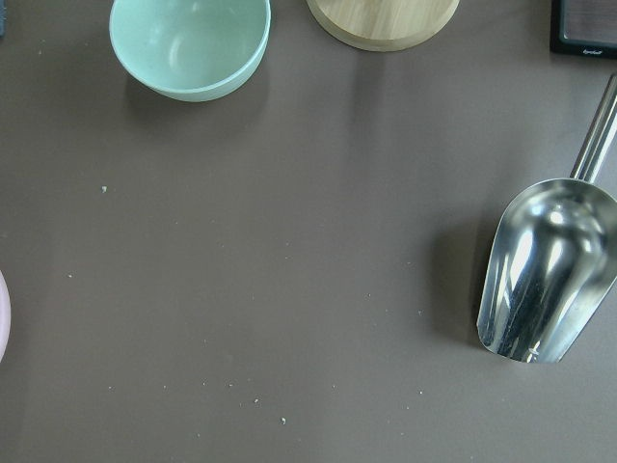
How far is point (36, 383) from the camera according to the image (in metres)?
0.375

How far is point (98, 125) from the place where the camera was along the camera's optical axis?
41.5 cm

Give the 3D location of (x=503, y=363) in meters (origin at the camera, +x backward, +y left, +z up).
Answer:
(-0.361, -0.157, -0.108)

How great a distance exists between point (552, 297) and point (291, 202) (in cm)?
22.3

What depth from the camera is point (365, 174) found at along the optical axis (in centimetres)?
39.5

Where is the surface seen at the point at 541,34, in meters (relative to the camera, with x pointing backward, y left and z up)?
(-0.411, -0.214, 0.181)

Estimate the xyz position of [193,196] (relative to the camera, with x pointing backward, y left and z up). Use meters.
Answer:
(-0.398, 0.104, 0.030)

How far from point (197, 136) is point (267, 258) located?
0.131 meters

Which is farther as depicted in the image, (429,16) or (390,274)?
(429,16)

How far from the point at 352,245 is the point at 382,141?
98mm

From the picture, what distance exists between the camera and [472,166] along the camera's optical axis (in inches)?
15.41

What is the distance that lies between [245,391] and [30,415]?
0.596ft

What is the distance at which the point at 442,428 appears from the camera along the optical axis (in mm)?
354

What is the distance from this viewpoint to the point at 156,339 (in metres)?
0.377

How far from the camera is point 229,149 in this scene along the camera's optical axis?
40.5 cm

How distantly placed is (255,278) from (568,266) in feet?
0.818

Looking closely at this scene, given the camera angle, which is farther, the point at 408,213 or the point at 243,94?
the point at 243,94

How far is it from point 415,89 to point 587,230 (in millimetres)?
186

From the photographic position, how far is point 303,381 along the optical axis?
36.6 cm

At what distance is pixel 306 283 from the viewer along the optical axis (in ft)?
1.247
